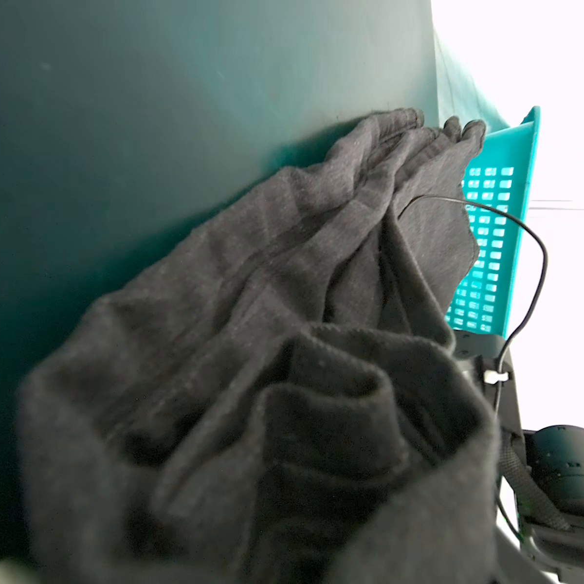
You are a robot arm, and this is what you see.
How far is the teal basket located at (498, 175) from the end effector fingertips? about 324 mm
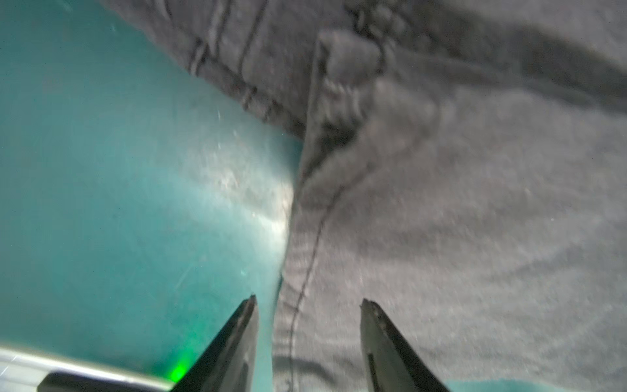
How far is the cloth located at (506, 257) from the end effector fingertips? about 104 mm
